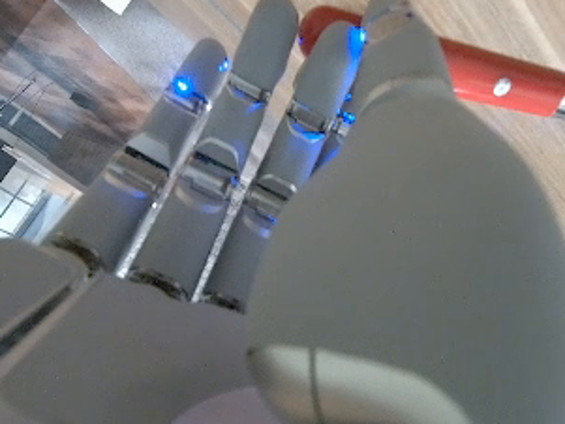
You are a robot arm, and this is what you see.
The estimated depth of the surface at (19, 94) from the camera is 26 in.
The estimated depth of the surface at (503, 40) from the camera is 8 in.
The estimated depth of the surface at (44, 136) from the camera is 28 in.
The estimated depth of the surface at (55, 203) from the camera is 29 in.
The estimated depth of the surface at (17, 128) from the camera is 27 in.
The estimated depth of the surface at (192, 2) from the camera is 21 in.
